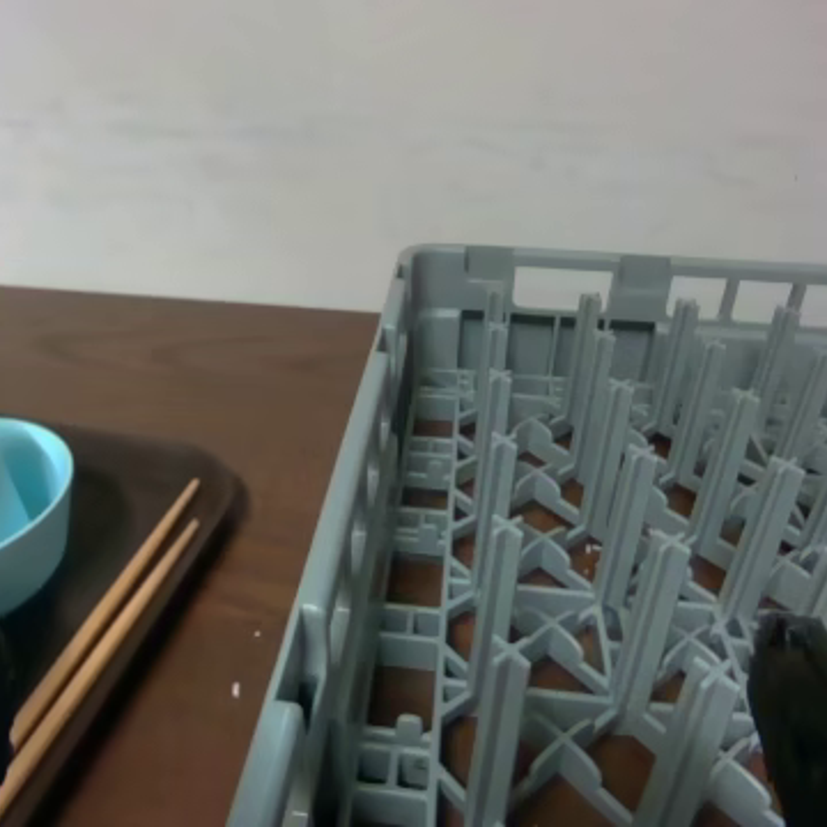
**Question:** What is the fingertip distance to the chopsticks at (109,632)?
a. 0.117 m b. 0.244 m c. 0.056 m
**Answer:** b. 0.244 m

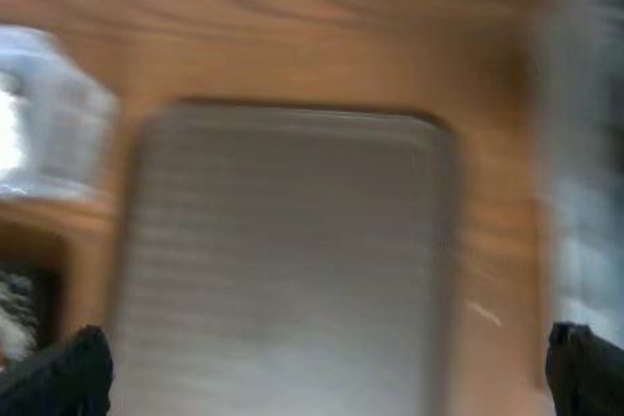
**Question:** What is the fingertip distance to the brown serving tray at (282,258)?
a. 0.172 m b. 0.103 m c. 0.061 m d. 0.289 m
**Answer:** d. 0.289 m

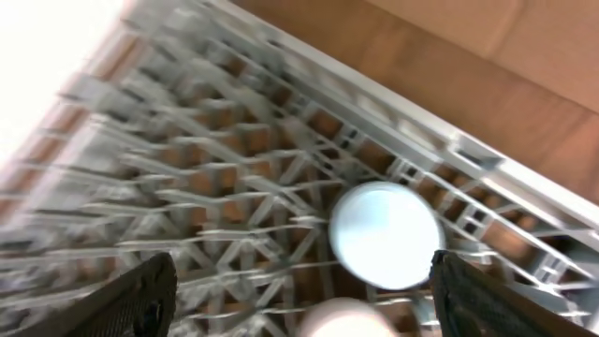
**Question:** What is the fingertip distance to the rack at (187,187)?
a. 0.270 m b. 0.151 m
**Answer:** a. 0.270 m

